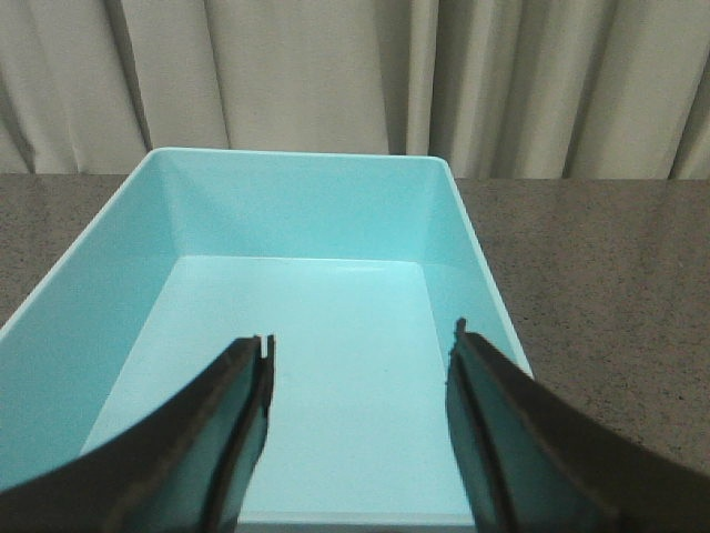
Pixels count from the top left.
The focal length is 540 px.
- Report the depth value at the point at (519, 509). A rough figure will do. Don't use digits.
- Eight centimetres
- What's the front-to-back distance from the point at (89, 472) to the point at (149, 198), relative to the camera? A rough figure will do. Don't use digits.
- Thirty-four centimetres
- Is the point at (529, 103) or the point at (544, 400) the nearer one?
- The point at (544, 400)
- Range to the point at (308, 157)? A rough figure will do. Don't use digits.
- Forty-three centimetres
